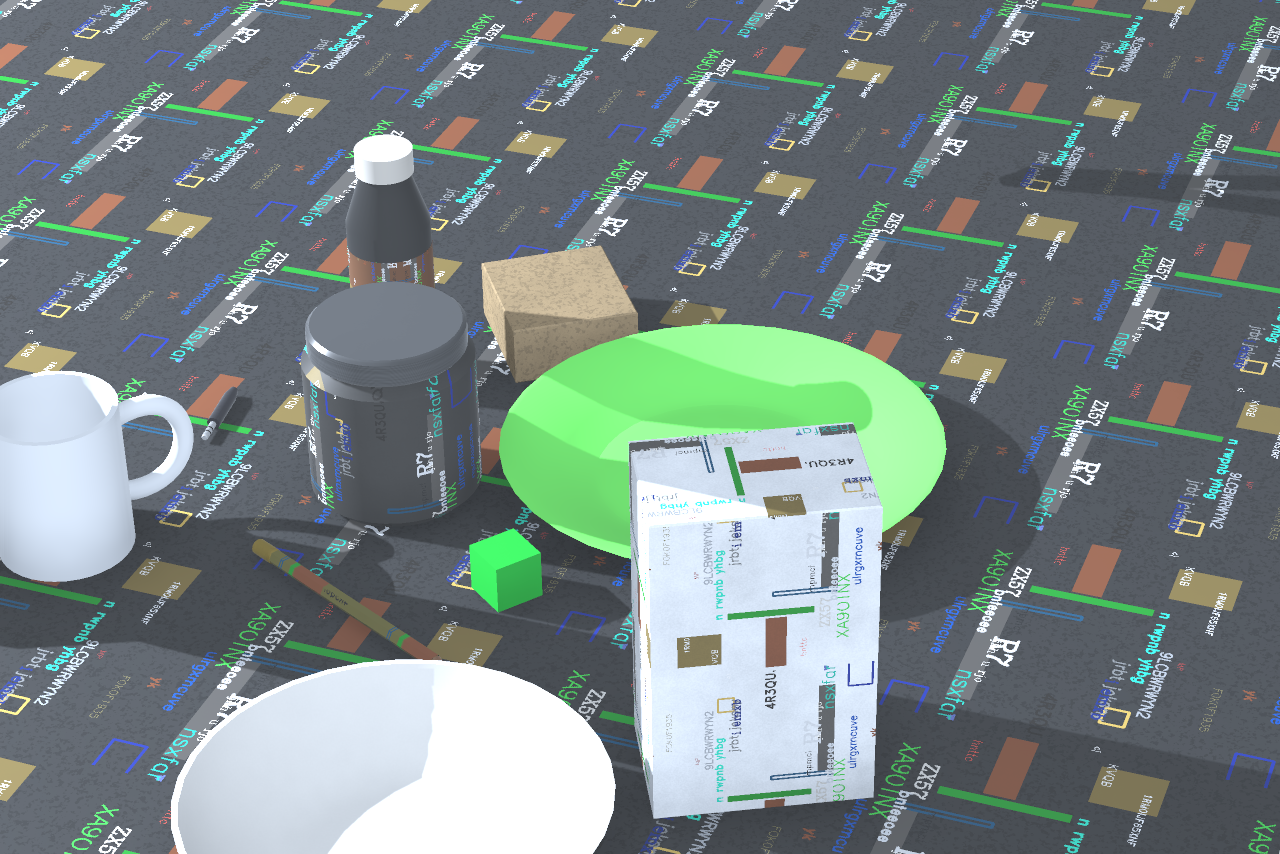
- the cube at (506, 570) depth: 1.45 metres.
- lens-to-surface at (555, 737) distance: 1.33 metres.
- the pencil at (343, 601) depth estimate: 1.45 metres.
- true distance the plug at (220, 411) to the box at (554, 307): 0.18 metres.
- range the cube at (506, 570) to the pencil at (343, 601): 0.08 metres.
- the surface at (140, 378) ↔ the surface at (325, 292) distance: 0.13 metres.
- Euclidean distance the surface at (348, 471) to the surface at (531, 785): 0.24 metres.
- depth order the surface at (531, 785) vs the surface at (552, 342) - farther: The surface at (552, 342).
